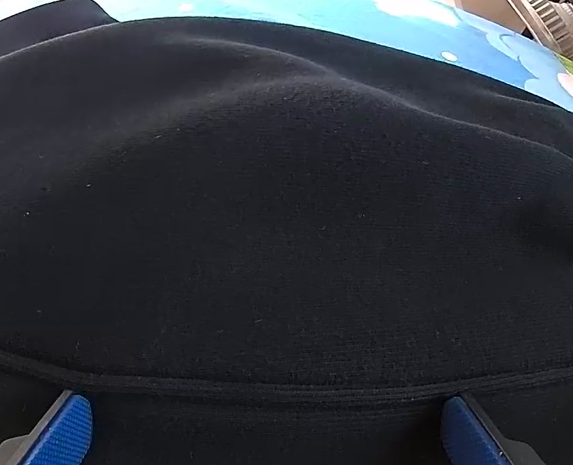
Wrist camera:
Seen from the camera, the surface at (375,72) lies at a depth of 18.6 centimeters.
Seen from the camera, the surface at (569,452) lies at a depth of 10.1 centimeters.
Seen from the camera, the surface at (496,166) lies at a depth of 13.3 centimeters.
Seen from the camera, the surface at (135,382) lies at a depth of 9.9 centimeters.
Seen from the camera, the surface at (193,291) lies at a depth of 11.1 centimeters.
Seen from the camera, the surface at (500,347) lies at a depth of 11.0 centimeters.
